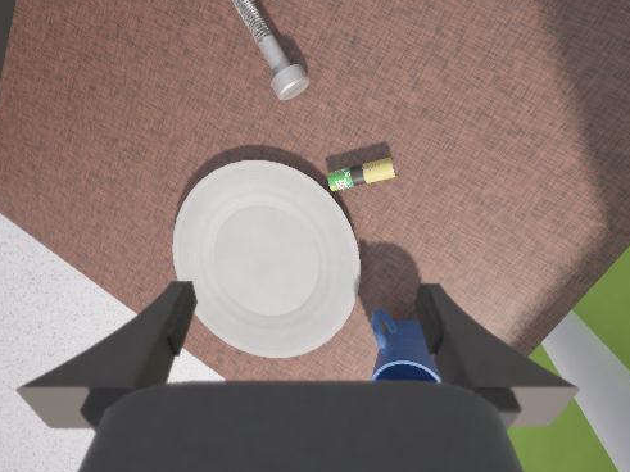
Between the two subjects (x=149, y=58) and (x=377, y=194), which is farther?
(x=149, y=58)

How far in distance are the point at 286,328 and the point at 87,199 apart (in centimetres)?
34.2

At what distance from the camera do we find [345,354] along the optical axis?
0.447 m

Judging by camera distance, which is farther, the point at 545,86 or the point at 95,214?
the point at 95,214

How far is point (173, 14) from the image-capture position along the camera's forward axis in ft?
1.385

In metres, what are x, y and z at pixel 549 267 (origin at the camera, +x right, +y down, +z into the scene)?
(0.237, 0.032, 0.357)

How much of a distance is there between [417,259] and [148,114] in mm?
379

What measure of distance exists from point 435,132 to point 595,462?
0.498 m

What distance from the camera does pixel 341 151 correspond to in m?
0.396

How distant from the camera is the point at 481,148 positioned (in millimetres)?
354

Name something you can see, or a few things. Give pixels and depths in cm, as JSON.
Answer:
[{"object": "plate", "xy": [267, 258], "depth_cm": 44.7}, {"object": "battery", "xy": [361, 175], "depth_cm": 37.4}, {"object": "mug", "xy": [402, 350], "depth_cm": 34.9}, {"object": "bolt", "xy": [285, 73], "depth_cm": 36.0}]

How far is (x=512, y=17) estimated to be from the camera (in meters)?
0.324

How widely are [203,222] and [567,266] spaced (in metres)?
0.409

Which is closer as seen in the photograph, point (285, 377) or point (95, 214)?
point (285, 377)

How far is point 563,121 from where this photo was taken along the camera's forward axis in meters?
0.328

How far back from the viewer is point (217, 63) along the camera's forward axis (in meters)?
0.418

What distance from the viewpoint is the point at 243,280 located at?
46.4 cm

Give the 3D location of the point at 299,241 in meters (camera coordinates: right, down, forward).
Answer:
(-0.018, 0.007, 0.429)
